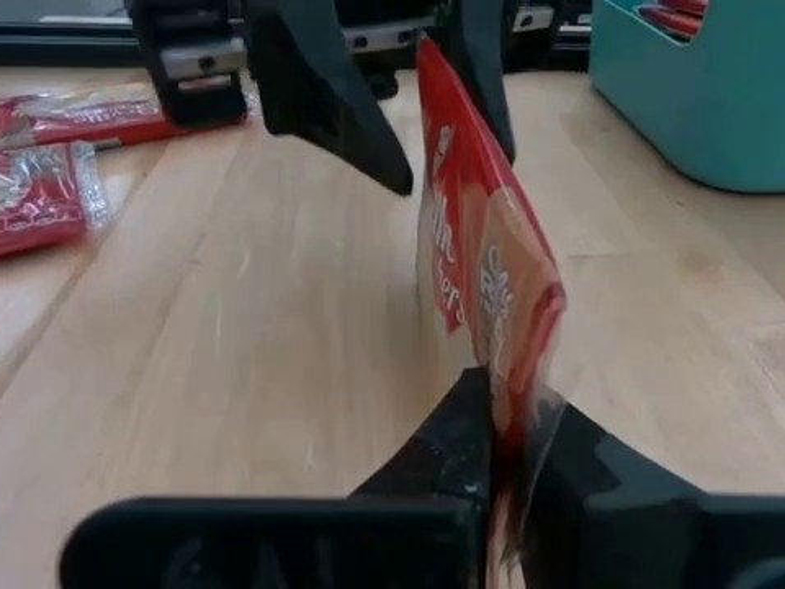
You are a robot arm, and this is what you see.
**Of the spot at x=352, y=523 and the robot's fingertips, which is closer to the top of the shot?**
The robot's fingertips.

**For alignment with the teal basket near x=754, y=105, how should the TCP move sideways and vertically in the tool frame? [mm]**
Right by 162 mm; up by 53 mm.

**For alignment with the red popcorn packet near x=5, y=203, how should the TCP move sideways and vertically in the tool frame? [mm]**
Left by 226 mm; up by 8 mm.

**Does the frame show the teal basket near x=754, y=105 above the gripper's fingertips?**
Yes.

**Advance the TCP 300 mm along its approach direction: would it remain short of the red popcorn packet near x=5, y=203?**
No.

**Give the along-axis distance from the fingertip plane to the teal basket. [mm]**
Roughly 208 mm.

